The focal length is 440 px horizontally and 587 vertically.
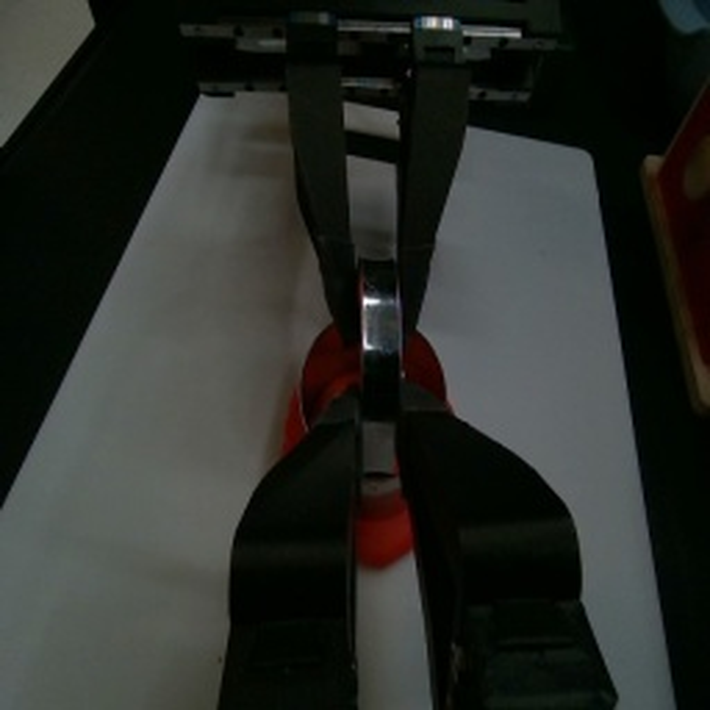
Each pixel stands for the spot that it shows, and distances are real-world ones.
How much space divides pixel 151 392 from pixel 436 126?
160 millimetres

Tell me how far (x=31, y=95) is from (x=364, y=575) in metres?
0.328

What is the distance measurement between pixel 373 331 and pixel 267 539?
6.6 centimetres

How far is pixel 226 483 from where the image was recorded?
19.6cm

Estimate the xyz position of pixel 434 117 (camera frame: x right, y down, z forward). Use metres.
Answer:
(0.030, -0.066, 0.161)

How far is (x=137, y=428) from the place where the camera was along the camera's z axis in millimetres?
204

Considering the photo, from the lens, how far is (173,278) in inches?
9.52

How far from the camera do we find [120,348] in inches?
8.73

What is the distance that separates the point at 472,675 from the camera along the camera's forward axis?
0.235 feet

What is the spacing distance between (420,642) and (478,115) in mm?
271

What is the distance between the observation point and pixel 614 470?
20.8 cm

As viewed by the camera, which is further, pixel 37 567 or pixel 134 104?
pixel 134 104

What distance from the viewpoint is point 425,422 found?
0.110 meters

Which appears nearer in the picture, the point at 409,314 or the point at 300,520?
the point at 300,520

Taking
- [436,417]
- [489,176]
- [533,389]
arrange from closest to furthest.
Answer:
1. [436,417]
2. [533,389]
3. [489,176]

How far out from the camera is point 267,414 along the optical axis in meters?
0.211

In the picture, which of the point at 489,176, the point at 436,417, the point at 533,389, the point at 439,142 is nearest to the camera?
the point at 436,417

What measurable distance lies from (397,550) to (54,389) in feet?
0.572

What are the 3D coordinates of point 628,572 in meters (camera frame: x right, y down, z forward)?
(0.120, 0.071, 0.188)

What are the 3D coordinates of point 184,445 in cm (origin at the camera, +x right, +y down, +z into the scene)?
(-8.0, 3.1, 20.2)

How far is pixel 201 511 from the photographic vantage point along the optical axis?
190 mm

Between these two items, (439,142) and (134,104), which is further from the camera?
(134,104)

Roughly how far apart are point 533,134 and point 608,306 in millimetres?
118
